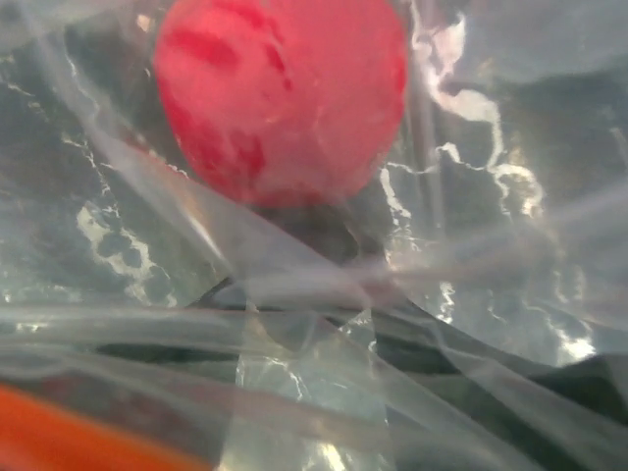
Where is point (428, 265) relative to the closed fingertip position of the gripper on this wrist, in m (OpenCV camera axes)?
(0.056, -0.007, 0.035)

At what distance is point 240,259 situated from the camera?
7.11 inches

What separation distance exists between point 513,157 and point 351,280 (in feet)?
0.303

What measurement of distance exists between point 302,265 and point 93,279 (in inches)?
4.01

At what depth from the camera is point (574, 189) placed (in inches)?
6.90

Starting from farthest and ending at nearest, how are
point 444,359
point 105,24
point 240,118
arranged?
point 105,24
point 240,118
point 444,359

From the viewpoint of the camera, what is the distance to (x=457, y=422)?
62mm

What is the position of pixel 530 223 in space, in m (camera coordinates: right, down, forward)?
(0.102, -0.008, 0.179)

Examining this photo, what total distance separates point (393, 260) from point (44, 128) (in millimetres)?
167

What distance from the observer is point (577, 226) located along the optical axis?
180mm

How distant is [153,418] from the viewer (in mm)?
65

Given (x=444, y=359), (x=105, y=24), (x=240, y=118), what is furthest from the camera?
(x=105, y=24)

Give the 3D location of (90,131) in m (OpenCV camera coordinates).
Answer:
(-0.098, -0.047, 0.165)

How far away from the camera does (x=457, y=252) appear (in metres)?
0.183

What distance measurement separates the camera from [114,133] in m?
0.166

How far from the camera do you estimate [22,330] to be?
186 mm

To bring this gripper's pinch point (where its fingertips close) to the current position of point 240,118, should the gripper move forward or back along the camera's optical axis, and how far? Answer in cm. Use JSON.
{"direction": "back", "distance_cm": 2.9}

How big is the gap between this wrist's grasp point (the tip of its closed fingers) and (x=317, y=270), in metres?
0.035

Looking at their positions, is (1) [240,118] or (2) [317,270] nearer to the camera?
(1) [240,118]

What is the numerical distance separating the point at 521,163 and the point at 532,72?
3.8 centimetres

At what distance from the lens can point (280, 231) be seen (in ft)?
0.582

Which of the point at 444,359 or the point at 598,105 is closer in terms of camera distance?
the point at 444,359

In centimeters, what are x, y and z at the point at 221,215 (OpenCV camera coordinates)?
(-4.3, -1.1, 17.3)

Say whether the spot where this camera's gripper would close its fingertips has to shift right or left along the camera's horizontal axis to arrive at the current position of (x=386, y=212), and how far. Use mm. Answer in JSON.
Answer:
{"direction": "right", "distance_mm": 35}

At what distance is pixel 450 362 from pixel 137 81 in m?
0.161

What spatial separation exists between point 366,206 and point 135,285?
11.7cm
